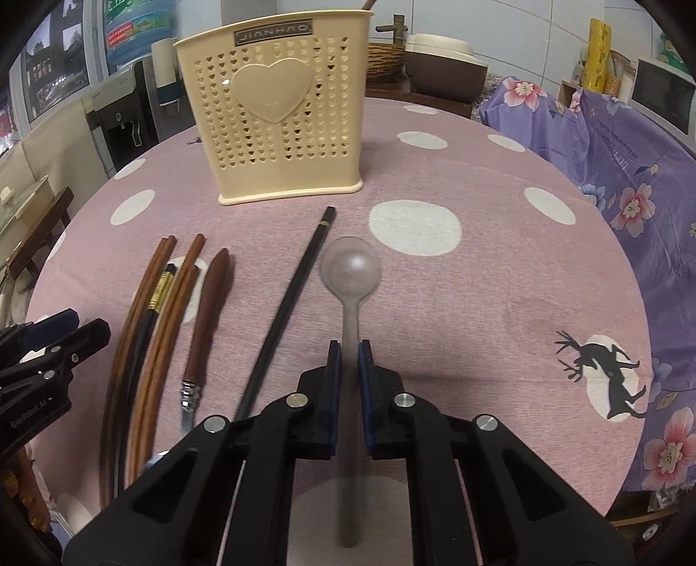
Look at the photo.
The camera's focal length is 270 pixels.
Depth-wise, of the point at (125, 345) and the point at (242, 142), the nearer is the point at (125, 345).
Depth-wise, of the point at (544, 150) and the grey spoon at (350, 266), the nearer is the grey spoon at (350, 266).
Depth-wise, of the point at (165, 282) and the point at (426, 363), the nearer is the point at (426, 363).
